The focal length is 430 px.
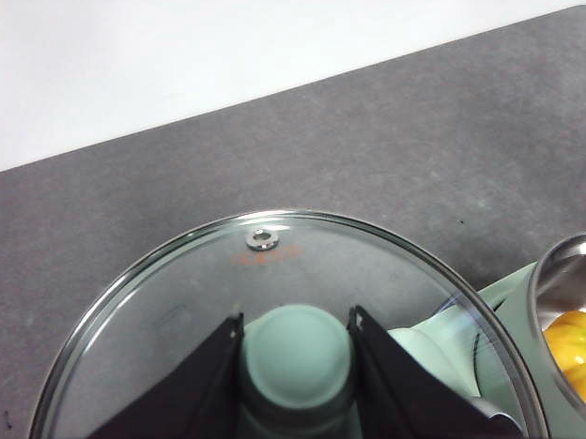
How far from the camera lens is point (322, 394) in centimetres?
9.8

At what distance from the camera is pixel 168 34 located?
0.465 meters

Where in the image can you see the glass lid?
[271, 267]

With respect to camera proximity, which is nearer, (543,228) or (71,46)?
(71,46)

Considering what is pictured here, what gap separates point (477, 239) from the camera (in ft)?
1.503

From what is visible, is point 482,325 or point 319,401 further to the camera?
point 482,325

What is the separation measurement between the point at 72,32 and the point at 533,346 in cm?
46.7

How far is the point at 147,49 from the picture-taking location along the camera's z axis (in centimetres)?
46.6

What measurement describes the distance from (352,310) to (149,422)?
0.206ft

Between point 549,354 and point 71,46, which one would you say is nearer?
point 549,354

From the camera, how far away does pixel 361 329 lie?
0.104 metres

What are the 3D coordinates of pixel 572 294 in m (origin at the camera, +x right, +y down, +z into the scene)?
(0.185, 0.050, 0.282)

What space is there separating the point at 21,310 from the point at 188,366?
37.5cm

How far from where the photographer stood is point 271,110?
22.64 inches

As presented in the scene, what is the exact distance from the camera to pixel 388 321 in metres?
0.158

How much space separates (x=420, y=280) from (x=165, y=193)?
0.370 m

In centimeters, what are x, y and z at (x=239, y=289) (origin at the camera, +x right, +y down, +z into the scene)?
(-2.0, 2.6, 15.9)

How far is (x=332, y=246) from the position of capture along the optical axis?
173 mm
